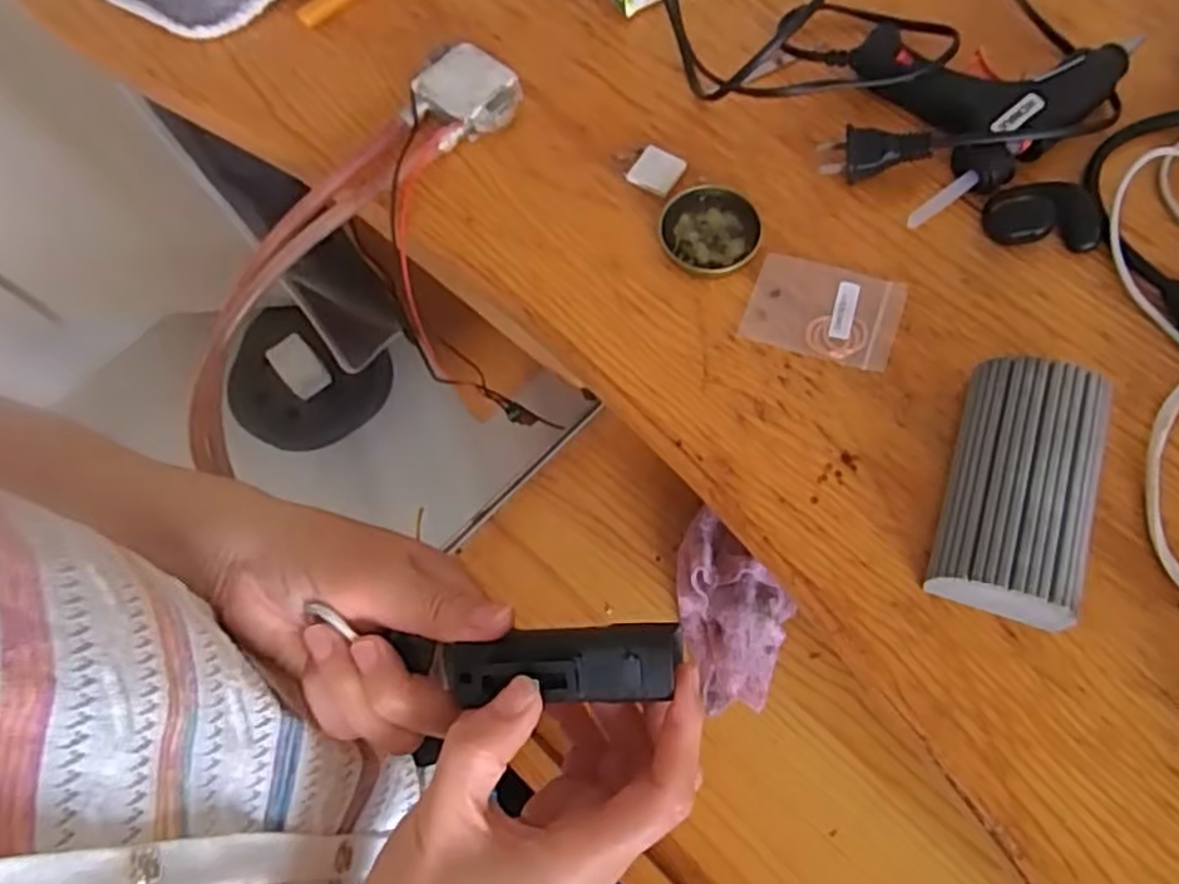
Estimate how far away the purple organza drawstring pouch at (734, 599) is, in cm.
42.7
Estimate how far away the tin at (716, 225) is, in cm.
39.3
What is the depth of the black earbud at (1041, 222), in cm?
38.9
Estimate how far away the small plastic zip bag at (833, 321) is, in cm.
37.8
